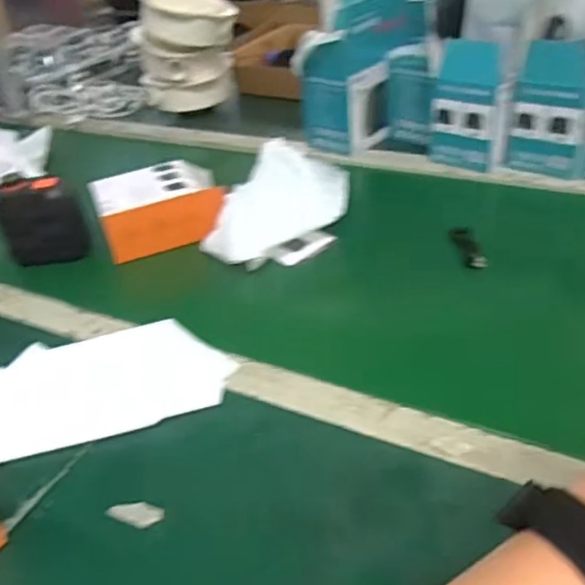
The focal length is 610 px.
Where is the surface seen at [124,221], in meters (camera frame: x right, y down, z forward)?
(-0.183, -0.077, 0.660)

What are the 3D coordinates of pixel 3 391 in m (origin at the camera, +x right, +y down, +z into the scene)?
(-0.246, 0.085, 0.513)

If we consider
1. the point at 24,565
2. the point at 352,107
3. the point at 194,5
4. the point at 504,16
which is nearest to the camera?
the point at 24,565

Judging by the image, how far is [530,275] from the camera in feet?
2.581

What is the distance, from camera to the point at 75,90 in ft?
4.000

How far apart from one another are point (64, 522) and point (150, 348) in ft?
0.575

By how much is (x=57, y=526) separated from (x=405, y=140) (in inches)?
27.00

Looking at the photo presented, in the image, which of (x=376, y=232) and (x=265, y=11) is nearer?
(x=376, y=232)

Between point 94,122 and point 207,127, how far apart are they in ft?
0.660

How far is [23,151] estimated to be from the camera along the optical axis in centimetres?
88.3

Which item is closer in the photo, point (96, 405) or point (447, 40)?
point (96, 405)

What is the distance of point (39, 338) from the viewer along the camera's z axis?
0.596m

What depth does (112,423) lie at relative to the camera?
18.61 inches

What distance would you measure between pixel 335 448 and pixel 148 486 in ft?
0.447

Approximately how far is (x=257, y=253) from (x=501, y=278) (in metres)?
0.347

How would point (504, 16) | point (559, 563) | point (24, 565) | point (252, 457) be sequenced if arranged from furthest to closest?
point (504, 16)
point (252, 457)
point (24, 565)
point (559, 563)

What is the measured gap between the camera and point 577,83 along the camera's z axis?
27.39 inches

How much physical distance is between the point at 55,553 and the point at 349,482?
0.649 ft

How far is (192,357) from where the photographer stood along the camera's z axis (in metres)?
0.531

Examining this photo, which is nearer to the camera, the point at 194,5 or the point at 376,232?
the point at 376,232

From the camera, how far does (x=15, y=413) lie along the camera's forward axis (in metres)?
0.485

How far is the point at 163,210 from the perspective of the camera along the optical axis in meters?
0.670

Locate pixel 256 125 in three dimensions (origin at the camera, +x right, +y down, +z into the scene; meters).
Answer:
(-0.071, -0.331, 1.209)
